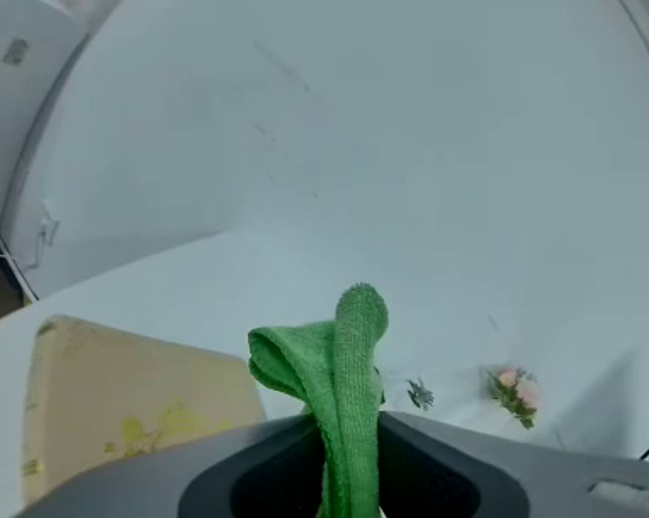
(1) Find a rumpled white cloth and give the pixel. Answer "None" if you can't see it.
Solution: None
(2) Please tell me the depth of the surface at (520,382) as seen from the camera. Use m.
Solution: 0.489 metres
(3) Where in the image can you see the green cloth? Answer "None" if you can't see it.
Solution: (347,457)
